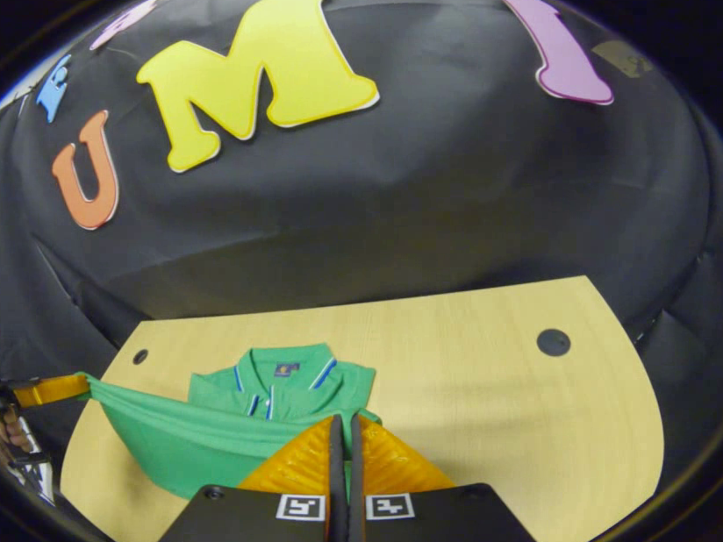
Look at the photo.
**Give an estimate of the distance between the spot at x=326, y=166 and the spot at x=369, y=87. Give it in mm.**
138 millimeters

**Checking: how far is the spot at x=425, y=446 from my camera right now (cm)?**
25.6 centimeters

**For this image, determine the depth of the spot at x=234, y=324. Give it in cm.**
54.1 centimeters

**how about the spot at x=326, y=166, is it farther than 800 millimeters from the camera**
nope

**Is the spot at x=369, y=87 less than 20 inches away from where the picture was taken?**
yep

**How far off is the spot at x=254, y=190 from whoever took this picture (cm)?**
38.4 centimeters

